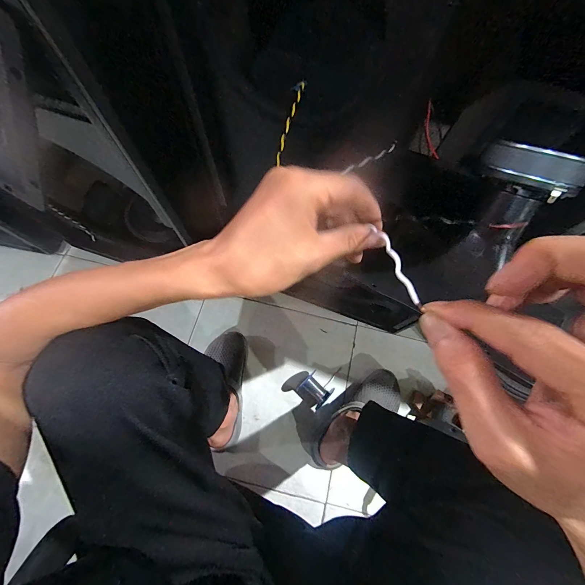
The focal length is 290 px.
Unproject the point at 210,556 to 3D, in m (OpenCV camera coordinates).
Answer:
(-0.099, 0.319, 0.348)

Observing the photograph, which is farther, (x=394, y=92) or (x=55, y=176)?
(x=55, y=176)

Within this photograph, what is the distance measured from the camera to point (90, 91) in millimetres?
243

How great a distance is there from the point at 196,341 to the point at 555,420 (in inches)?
27.52

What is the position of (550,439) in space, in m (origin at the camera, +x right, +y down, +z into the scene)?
(0.098, 0.056, 0.109)

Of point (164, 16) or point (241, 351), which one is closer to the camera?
point (164, 16)

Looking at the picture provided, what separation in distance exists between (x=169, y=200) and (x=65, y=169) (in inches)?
18.30

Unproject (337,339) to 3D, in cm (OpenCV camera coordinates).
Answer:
(11.6, 11.9, 73.2)

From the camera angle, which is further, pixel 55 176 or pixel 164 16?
pixel 55 176

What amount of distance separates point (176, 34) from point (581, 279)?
33.2 centimetres

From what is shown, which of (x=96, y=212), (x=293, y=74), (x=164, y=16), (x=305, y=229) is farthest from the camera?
(x=96, y=212)

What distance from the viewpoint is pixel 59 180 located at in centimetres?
64.8

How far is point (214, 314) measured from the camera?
0.741 meters

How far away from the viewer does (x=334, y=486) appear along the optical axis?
0.625 meters

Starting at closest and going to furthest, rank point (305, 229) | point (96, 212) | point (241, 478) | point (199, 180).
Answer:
point (305, 229) → point (199, 180) → point (241, 478) → point (96, 212)

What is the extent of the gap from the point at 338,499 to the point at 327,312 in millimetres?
406

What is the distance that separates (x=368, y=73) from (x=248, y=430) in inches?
26.67

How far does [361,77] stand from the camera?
0.338 meters

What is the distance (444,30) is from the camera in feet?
1.009

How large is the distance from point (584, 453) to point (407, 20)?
0.400 m

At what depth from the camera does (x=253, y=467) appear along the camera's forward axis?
630mm

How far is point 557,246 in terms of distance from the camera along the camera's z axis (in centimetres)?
10.6

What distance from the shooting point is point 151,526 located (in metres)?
0.282
